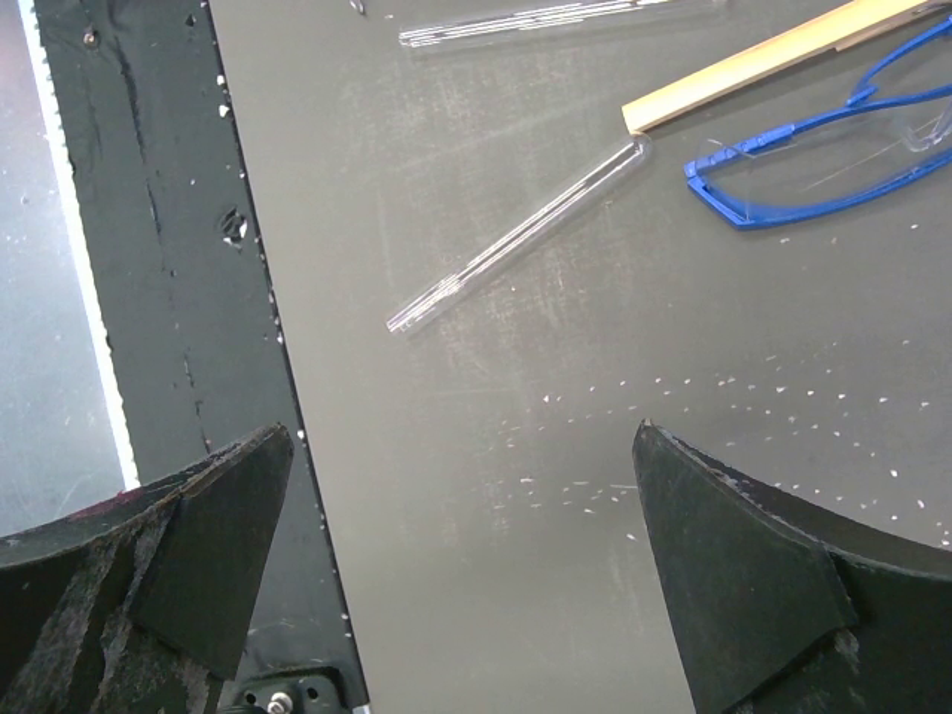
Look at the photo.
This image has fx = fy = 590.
in this photo, which way does the loose tube at (521, 240) have to slide to end up at the wooden stick at (759, 60): right or left? right
To reach the wooden stick at (759, 60) in this image, which way should the loose tube at (521, 240) go vertically? up
Moving the gripper 10 centimetres ahead, are its fingertips left short of the wooden stick at (759, 60)? yes
